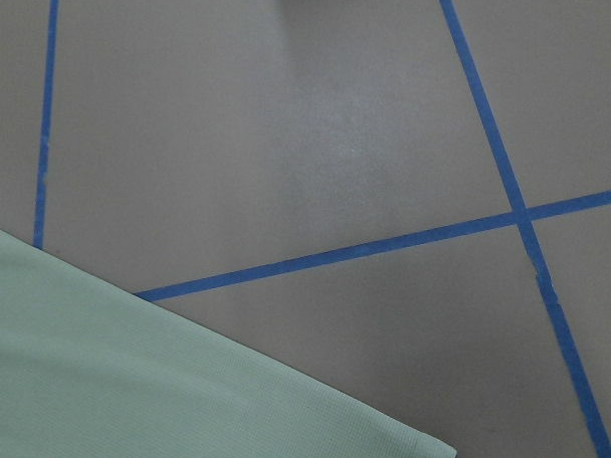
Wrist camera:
Of the two, the spot at pixel (387, 282) and the spot at pixel (512, 19), the farther is the spot at pixel (512, 19).
The straight-line distance between the spot at pixel (139, 39) and the spot at pixel (514, 235) is 0.40 m.
The distance from the camera to the spot at pixel (562, 30) comes out to 0.39 m.
In this photo, of the spot at pixel (299, 36) and the spot at pixel (514, 235), the one closer to the camera is the spot at pixel (514, 235).
From the look of it, the spot at pixel (139, 39) is 0.47 m from the camera.
